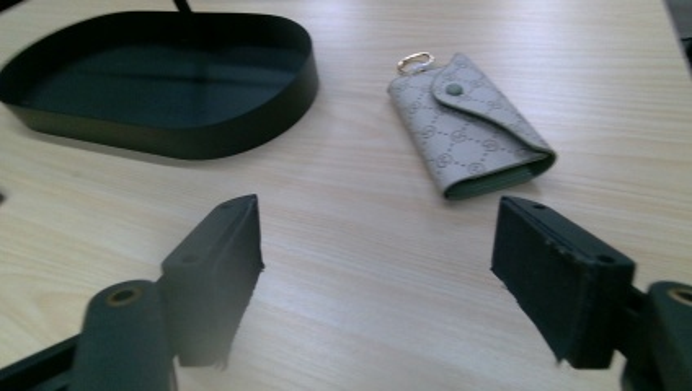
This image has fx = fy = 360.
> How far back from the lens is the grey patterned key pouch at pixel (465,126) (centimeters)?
20.7 cm or so.
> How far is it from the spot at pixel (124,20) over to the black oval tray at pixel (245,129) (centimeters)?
Just about 24.7 cm.
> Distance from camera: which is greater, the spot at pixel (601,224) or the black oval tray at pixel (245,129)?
That's the black oval tray at pixel (245,129).
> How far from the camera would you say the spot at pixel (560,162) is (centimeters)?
The camera is 21.0 cm from the spot at pixel (560,162).
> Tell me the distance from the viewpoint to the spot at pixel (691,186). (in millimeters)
Depth: 189 mm.
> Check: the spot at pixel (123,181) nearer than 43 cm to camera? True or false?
true
